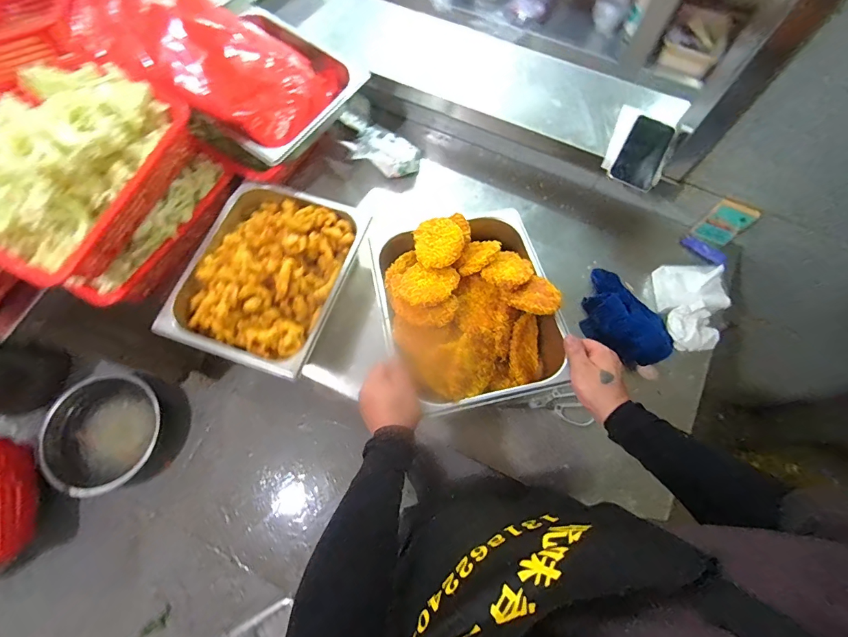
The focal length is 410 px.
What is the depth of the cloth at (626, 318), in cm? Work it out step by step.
Endpoints: (590, 273), (672, 353)
True size ≈ 21.1 cm
Apparent size = √((672 - 590)² + (353 - 273)²) = 115 px
Depth = focal length × true size / apparent size = 410 × 21.1 / 115 = 75.2 cm
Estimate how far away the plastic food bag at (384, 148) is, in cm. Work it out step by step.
Endpoints: (338, 120), (420, 160)
True size ≈ 19.5 cm
Apparent size = √((420 - 338)² + (160 - 120)²) = 91 px
Depth = focal length × true size / apparent size = 410 × 19.5 / 91 = 87.9 cm
